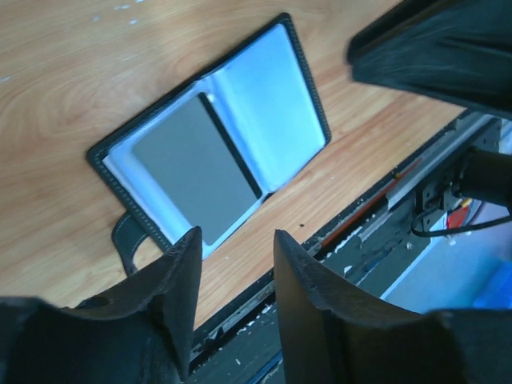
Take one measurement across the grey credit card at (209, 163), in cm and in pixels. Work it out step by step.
Actual size: about 5.2 cm
Edges: (169, 197), (233, 145)
Size in the image = sqrt((233 - 169)^2 + (197 - 145)^2) = 82 px
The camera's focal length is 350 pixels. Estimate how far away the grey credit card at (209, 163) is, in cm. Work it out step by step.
Depth = focal length * actual size / size in the image = 350 * 5.2 / 82 = 22.2 cm
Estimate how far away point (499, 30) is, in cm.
13.6
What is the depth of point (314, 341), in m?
0.071
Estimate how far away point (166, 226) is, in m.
0.211
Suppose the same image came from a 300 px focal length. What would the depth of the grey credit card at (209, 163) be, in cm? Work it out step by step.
Depth = focal length * actual size / size in the image = 300 * 5.2 / 82 = 19.0 cm
